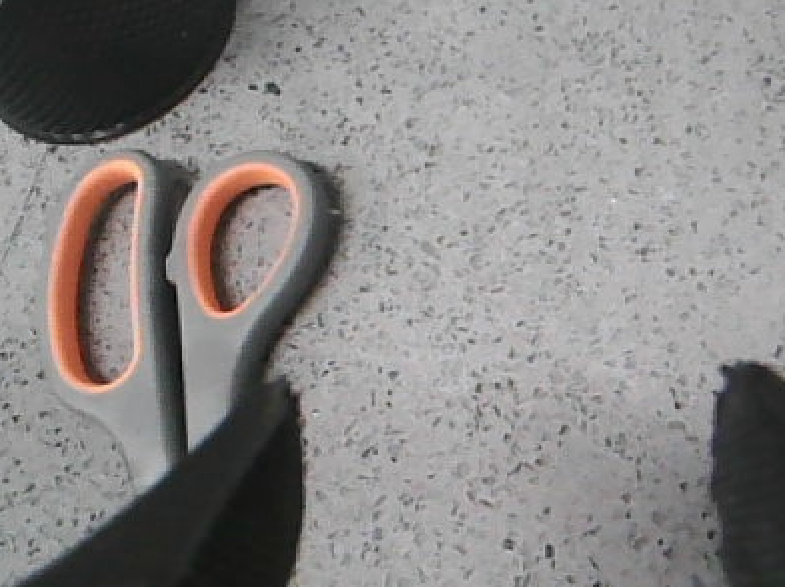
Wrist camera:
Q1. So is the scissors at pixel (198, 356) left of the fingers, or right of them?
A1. left

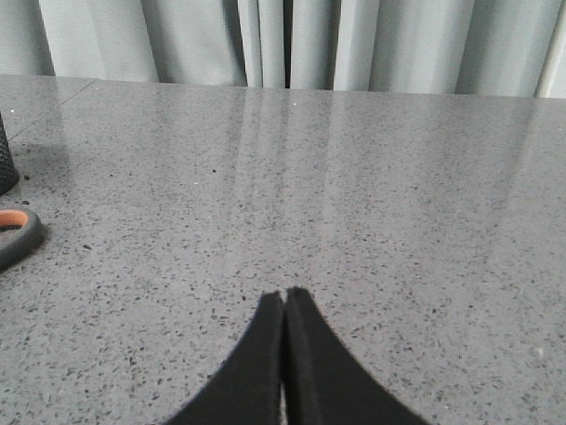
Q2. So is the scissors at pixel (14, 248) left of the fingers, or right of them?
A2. left

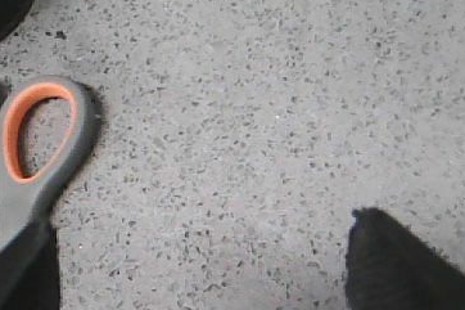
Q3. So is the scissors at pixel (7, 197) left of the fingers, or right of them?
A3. left

